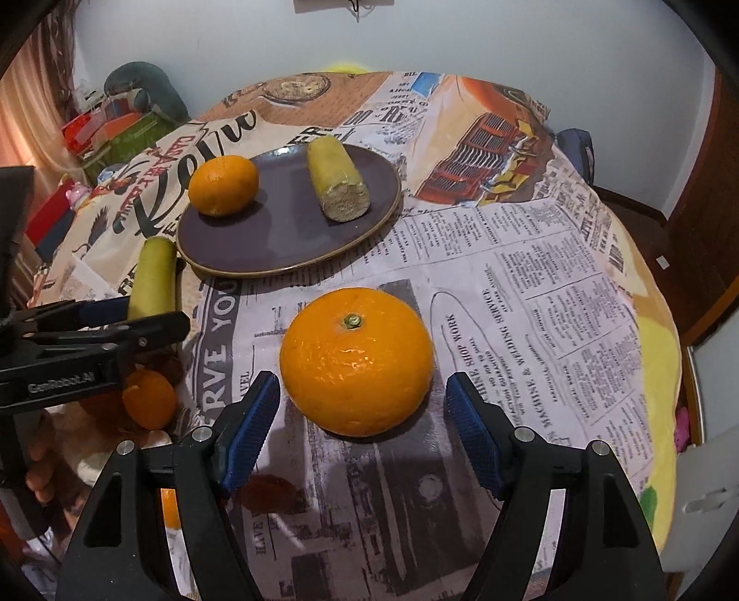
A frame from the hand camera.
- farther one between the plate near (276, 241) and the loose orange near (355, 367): plate
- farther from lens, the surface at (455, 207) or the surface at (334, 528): surface at (455, 207)
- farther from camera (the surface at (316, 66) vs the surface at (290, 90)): surface at (316, 66)
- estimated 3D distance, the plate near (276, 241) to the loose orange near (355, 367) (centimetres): 14
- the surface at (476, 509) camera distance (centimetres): 10
